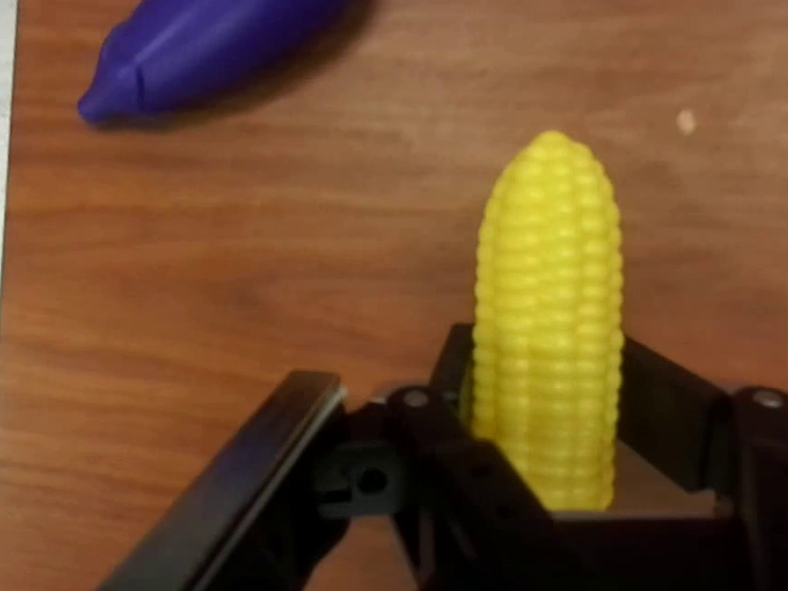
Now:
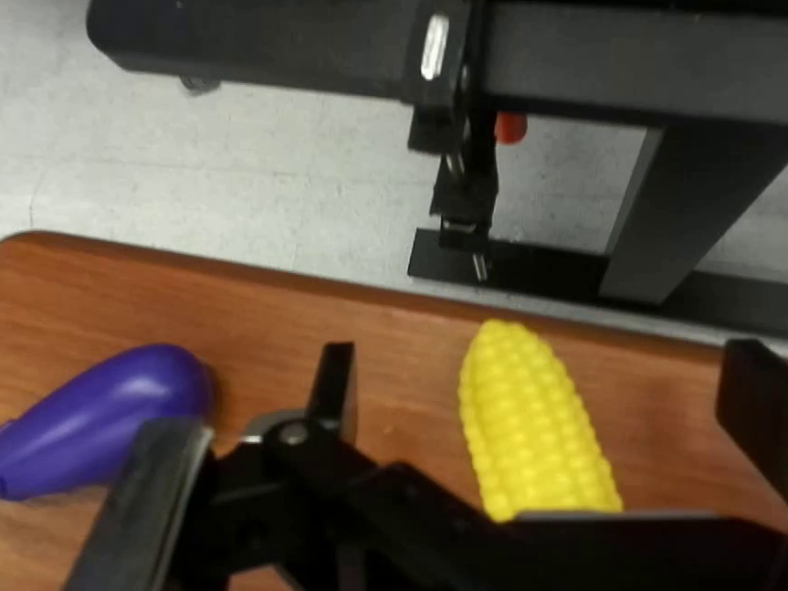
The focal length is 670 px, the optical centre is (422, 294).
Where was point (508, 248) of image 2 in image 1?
hidden
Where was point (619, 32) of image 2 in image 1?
out of view
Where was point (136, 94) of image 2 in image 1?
out of view
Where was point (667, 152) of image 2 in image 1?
out of view
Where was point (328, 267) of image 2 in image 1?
hidden
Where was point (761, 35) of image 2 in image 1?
out of view
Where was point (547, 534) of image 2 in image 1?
on the gripper
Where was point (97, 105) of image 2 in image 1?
out of view
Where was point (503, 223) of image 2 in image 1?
hidden
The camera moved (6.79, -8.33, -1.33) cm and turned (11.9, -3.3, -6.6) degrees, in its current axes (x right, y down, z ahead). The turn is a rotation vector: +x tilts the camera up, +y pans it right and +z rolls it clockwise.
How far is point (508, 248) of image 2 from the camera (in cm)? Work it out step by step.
Match in image 1: hidden, so can't triangulate
Estimated depth ≈ 94.7 cm
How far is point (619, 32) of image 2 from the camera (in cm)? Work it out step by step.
Match in image 1: out of view, so can't triangulate
Estimated depth ≈ 24.1 cm
